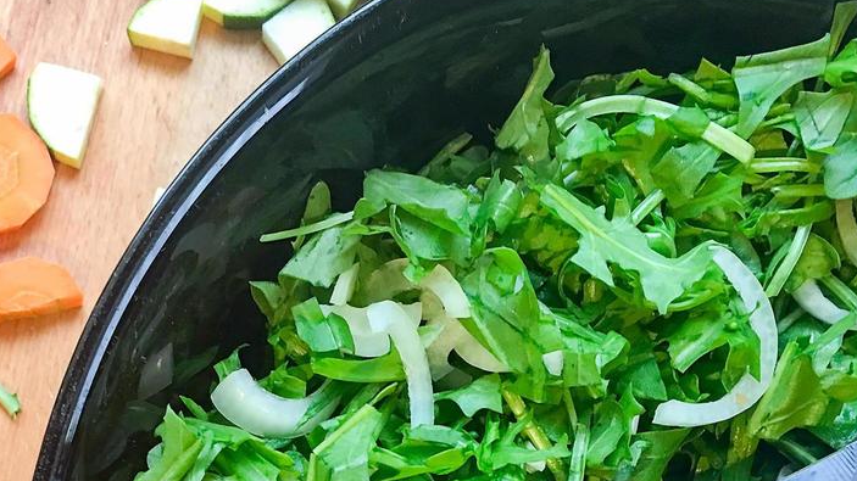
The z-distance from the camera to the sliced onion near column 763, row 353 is 30 centimetres.
